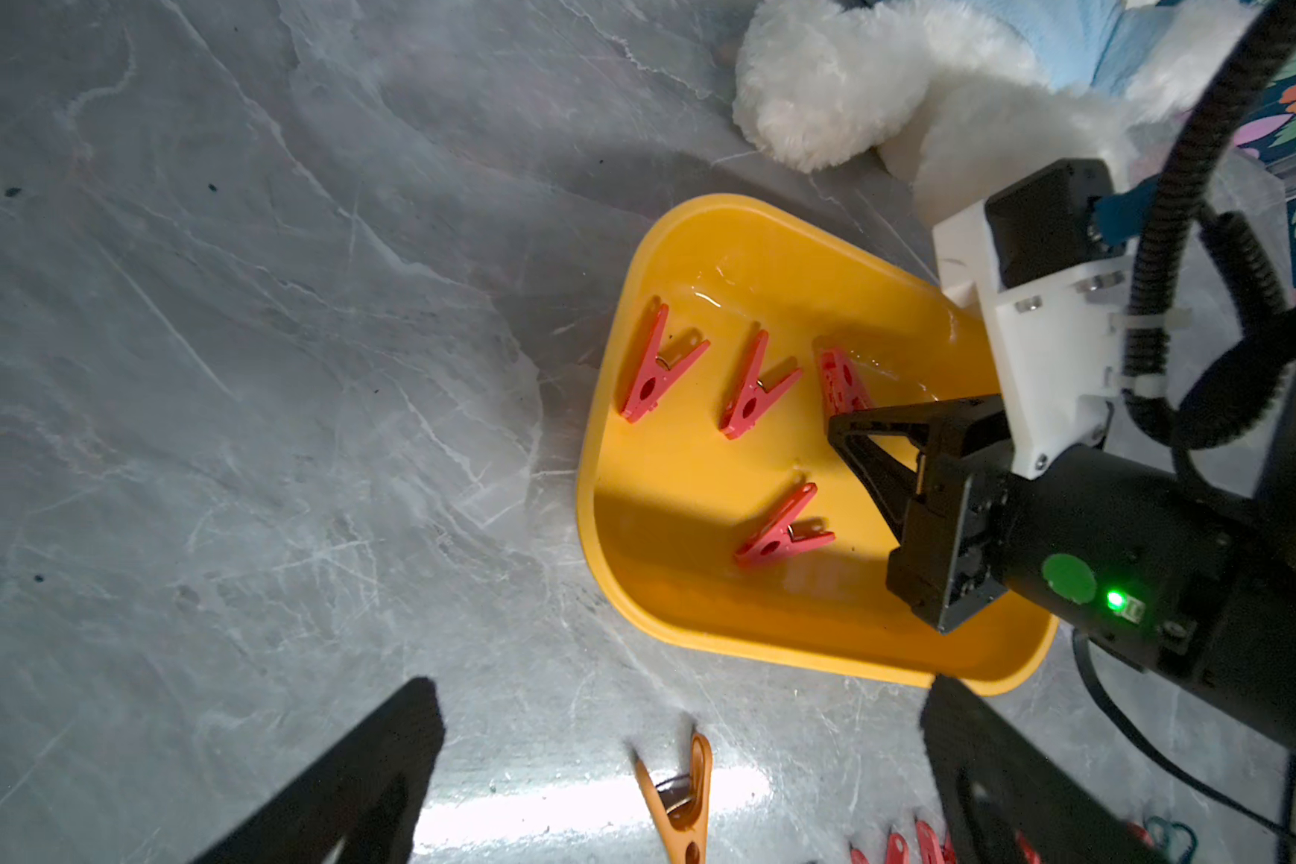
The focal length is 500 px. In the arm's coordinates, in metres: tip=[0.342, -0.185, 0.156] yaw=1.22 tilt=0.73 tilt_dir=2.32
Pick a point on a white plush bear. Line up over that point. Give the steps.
White plush bear: pixel (902, 89)
Spot straight below the gripper: (573, 591)
Gap right in the image ≈ 0.138 m
Gap up in the image ≈ 0.224 m
Image right, in the arm's axes = (cos(yaw), sin(yaw)) = (cos(1.22), sin(1.22)) = (0.344, 0.939)
Image up, in the arm's axes = (-sin(yaw), cos(yaw)) = (-0.939, 0.344)
Move = gap right * image right + gap up * image up = 0.138 * (0.344, 0.939) + 0.224 * (-0.939, 0.344) = (-0.163, 0.207) m
New position = tip + move = (0.342, -0.185) + (-0.163, 0.207) = (0.179, 0.022) m
Length of the move = sqrt((-0.163)^2 + 0.207^2) = 0.263 m
Lined up before the move (within 0.02 m)? 0.263 >= 0.02, so no
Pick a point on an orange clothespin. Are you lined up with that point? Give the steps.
Orange clothespin: pixel (683, 821)
Spot straight below the gripper: (573, 591)
Gap right in the image ≈ 0.051 m
Gap up in the image ≈ -0.094 m
Image right, in the arm's axes = (cos(yaw), sin(yaw)) = (cos(1.22), sin(1.22)) = (0.344, 0.939)
Image up, in the arm's axes = (-sin(yaw), cos(yaw)) = (-0.939, 0.344)
Move = gap right * image right + gap up * image up = 0.051 * (0.344, 0.939) + (-0.094) * (-0.939, 0.344) = (0.106, 0.016) m
New position = tip + move = (0.342, -0.185) + (0.106, 0.016) = (0.448, -0.169) m
Length of the move = sqrt(0.106^2 + 0.016^2) = 0.107 m
Lined up (within 0.02 m)? 0.107 >= 0.02, so no
